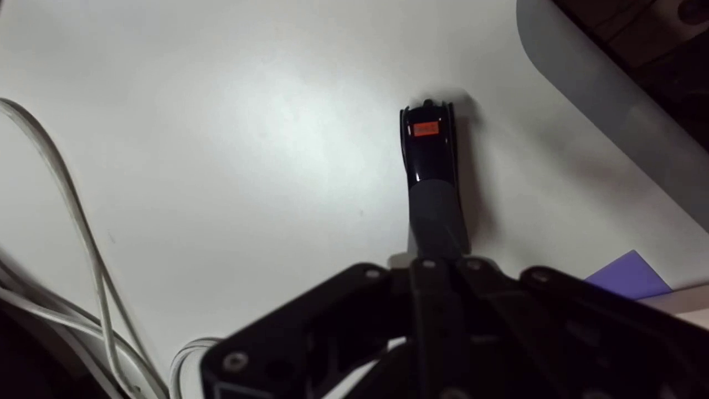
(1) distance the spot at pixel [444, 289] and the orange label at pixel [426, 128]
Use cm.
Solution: 16.0 cm
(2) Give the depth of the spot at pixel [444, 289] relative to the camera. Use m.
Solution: 0.108 m
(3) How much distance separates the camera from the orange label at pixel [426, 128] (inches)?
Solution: 9.9 in
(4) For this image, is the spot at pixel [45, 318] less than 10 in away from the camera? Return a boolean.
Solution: false
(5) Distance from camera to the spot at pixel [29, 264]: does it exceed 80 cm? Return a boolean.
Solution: false
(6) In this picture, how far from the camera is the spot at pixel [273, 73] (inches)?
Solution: 12.1 in
